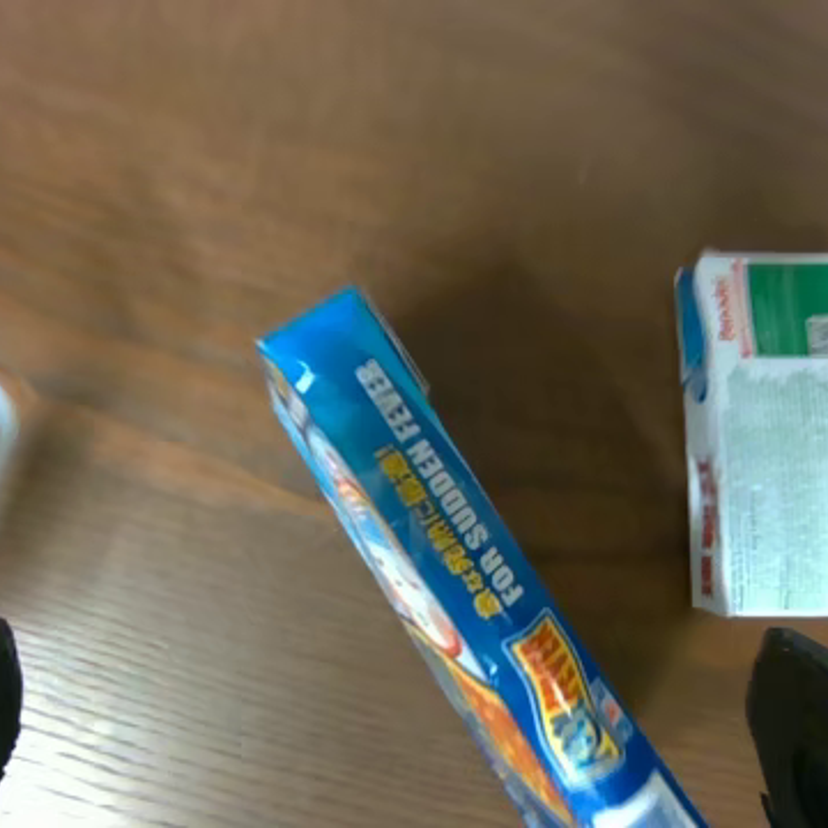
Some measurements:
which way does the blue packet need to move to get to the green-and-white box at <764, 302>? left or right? Right.
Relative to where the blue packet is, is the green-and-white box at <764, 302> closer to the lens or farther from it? Farther.
